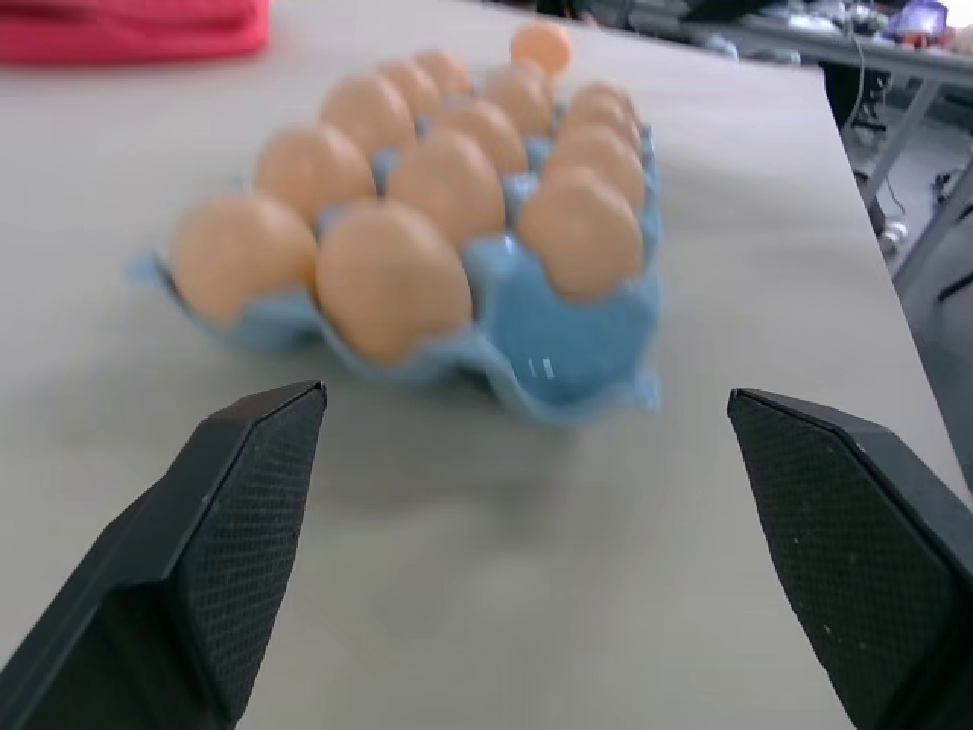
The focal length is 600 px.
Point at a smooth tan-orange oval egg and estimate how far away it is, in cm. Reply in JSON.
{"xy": [245, 250], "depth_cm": 13.1}
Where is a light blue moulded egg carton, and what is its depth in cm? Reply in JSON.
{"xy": [558, 361], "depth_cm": 15.3}
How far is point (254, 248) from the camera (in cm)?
13.1
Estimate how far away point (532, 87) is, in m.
0.23
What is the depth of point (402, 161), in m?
0.17
